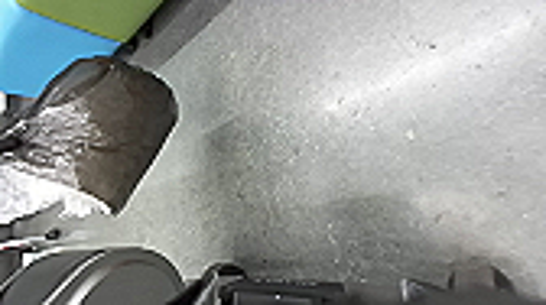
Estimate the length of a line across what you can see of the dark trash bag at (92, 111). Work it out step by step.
Real size ~ 26.0 cm
Opposite edges: (62, 182), (115, 60)
Apparent size = sqrt((115 - 62)**2 + (182 - 60)**2) = 133 px
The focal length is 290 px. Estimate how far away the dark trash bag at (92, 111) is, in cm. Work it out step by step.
Distance = focal length * real size / apparent size = 290 * 26.0 / 133 = 56.7 cm
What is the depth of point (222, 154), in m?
0.909
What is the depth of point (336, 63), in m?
0.699
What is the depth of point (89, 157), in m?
0.564
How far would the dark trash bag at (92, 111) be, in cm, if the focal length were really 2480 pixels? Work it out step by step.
Distance = focal length * real size / apparent size = 2480 * 26.0 / 133 = 484.8 cm
